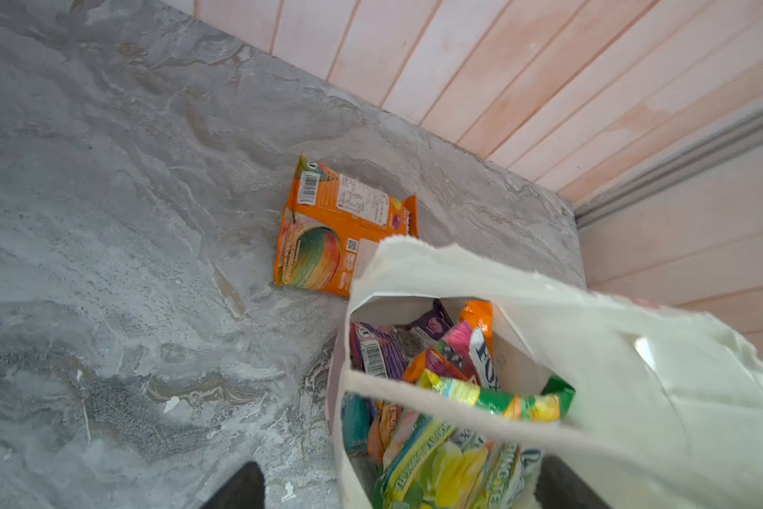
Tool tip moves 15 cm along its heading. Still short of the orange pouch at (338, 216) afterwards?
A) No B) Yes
B
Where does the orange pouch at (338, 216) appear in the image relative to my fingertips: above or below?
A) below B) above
B
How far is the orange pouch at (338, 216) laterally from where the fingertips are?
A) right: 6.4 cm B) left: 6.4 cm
B
